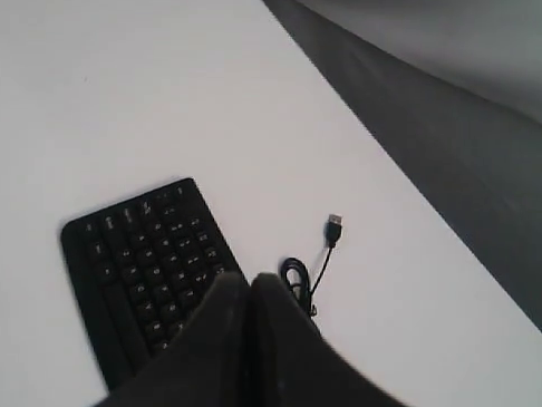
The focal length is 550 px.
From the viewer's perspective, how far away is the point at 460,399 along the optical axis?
52.5 centimetres

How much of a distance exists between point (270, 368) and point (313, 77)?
0.65 meters

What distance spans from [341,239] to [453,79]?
0.36 m

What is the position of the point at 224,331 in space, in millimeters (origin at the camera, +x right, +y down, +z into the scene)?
(-7, 21, 89)

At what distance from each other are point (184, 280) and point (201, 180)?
0.417 ft

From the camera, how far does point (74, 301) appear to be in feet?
1.64

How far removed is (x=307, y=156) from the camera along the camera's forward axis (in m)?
0.63

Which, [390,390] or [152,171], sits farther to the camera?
[152,171]

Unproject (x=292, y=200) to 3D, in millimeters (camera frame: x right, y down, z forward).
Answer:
(24, -4, 600)

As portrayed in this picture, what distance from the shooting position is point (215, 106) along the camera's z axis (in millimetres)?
645

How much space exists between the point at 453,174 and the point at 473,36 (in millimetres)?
210

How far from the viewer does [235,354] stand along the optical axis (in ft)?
0.27

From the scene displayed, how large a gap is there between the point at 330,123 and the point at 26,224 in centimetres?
36.0

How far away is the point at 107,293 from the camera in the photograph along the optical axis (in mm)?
492

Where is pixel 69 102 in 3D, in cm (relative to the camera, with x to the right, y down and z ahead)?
(-22.8, -11.5, 61.0)

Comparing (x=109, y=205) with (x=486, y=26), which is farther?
(x=486, y=26)

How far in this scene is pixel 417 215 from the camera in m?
0.62

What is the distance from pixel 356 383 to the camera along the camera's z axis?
0.07m

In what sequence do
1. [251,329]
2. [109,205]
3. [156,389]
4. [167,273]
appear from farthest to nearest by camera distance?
[109,205]
[167,273]
[251,329]
[156,389]

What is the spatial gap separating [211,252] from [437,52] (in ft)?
1.63

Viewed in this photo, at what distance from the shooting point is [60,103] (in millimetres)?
607

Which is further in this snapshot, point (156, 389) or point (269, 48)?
point (269, 48)

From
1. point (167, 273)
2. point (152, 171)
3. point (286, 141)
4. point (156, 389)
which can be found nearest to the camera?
point (156, 389)
